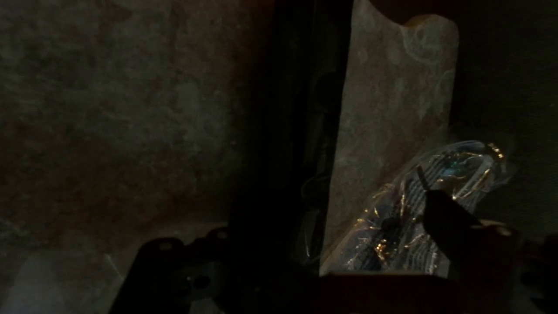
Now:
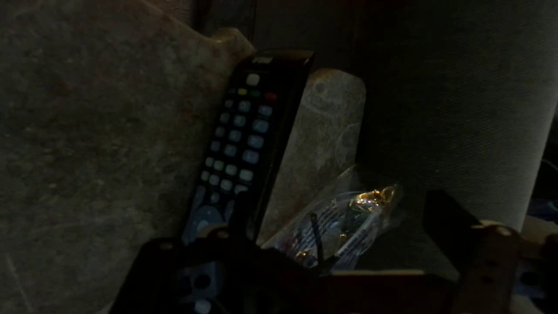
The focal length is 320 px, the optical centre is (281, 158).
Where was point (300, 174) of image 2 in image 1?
[406, 125]
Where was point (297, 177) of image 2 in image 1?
[404, 129]
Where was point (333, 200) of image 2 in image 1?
[442, 149]
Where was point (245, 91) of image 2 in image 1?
moved
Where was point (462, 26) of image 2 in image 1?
out of view
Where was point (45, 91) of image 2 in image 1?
[224, 56]
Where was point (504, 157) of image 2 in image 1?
out of view
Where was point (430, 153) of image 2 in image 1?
[542, 88]
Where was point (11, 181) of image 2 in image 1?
[207, 139]
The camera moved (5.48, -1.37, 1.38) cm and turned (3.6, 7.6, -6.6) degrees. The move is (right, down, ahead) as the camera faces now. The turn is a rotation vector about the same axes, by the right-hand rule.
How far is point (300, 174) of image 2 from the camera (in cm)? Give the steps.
In image 1: (406, 125)
Lens distortion: small
Corrected for the turn = (406, 125) rotated by (-3.6, -7.6, 6.6) degrees = (361, 158)
Parallax in x = 361 − 300 = 61 px
Pixels from centre = 361 − 281 = 80 px
Depth = (focal length × move right − pixels from centre × move ahead) ÷ parallax = (320 × 5.48 − 80 × 1.38) ÷ 61 = (1753.6 − 110.4) ÷ 61 = 1643.2 ÷ 61 = 26.9 cm
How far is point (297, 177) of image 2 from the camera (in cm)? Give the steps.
In image 1: (404, 129)
Lens distortion: small
Corrected for the turn = (404, 129) rotated by (-3.6, -7.6, 6.6) degrees = (358, 161)
Parallax in x = 358 − 297 = 61 px
Pixels from centre = 358 − 281 = 77 px
Depth = (focal length × move right − pixels from centre × move ahead) ÷ parallax = (320 × 5.48 − 77 × 1.38) ÷ 61 = (1753.6 − 106.26) ÷ 61 = 1647.34 ÷ 61 = 27.0 cm
